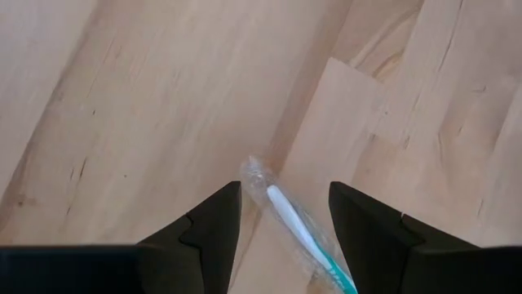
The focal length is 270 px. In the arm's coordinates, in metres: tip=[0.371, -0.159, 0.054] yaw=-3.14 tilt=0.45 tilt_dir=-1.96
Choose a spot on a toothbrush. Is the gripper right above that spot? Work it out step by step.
Toothbrush: pixel (285, 209)
Where the gripper would land: (263, 186)
Gap right in the picture ≈ 0.013 m
Gap up in the picture ≈ -0.014 m
Picture right, in the arm's axes = (cos(yaw), sin(yaw)) = (cos(-3.14), sin(-3.14)) = (-1.000, -0.002)
Picture up, in the arm's axes = (-sin(yaw), cos(yaw)) = (0.002, -1.000)
Move = gap right × picture right + gap up × picture up = 0.013 × (-1.000, -0.002) + (-0.014) × (0.002, -1.000) = (-0.013, 0.014) m
Target = tip + move = (0.371, -0.159) + (-0.013, 0.014) = (0.358, -0.145) m
Distance to move = √((-0.013)² + 0.014²) = 0.019 m
Lined up (within 0.02 m)? 0.019 < 0.02, so yes
